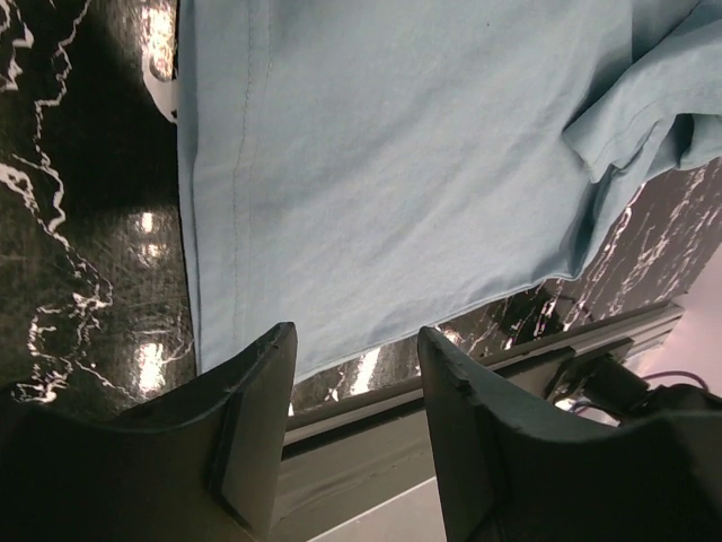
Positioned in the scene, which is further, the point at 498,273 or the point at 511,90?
the point at 498,273

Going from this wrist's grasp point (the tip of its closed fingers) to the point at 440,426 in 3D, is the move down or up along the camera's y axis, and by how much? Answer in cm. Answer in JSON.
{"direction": "down", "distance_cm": 2.0}

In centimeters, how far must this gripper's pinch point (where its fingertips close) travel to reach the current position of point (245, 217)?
7.2

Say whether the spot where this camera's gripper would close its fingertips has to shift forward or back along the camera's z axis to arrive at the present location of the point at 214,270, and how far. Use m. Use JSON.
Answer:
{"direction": "forward", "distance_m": 0.038}

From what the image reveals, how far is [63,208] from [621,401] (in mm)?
595

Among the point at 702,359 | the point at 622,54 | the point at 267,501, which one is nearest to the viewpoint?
the point at 267,501

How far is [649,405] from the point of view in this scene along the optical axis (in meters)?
0.51

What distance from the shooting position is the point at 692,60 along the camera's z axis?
0.851 ft

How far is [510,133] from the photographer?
251 mm

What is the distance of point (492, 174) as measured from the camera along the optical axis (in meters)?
0.26

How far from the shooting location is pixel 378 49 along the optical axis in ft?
0.59

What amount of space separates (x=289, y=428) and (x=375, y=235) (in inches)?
5.55

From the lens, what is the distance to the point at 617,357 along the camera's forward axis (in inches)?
24.24

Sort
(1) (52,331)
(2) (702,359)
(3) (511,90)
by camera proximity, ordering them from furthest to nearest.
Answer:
(2) (702,359) → (3) (511,90) → (1) (52,331)

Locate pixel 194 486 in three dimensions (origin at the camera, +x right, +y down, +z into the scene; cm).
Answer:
(-2.4, 3.0, 6.2)

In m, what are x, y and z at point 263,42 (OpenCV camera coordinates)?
(-0.035, -0.081, 0.152)

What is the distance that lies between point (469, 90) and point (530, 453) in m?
0.20

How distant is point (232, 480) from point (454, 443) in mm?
47

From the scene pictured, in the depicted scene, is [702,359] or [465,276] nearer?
[465,276]

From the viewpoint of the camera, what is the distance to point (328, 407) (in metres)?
0.29

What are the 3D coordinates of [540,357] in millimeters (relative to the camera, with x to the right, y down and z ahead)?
(195, 90, 478)

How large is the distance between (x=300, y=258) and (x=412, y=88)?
93 mm

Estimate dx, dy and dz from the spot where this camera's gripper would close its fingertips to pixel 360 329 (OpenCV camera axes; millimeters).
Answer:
(1, 13, 114)

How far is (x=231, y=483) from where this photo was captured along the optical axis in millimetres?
78

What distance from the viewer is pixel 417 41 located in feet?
0.61

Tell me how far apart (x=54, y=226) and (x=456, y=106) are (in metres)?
0.18

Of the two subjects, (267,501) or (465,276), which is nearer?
(267,501)
